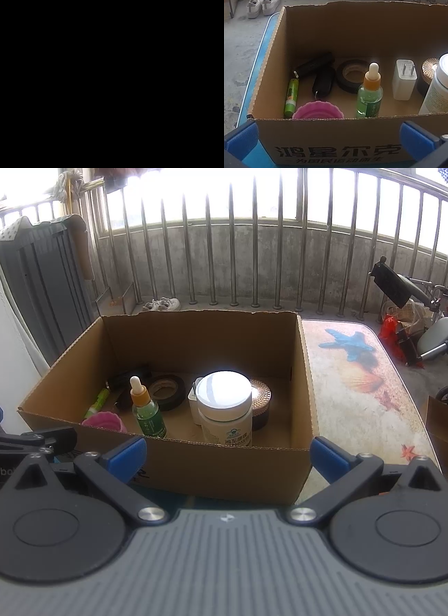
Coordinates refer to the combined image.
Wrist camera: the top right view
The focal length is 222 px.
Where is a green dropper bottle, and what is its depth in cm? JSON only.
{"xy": [370, 96], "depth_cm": 28.7}
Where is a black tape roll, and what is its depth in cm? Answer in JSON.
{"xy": [352, 75], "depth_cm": 39.4}
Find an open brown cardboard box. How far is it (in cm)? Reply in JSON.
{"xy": [327, 145], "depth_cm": 22.8}
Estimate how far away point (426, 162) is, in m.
0.072
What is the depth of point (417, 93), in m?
0.361
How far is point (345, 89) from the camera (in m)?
0.371
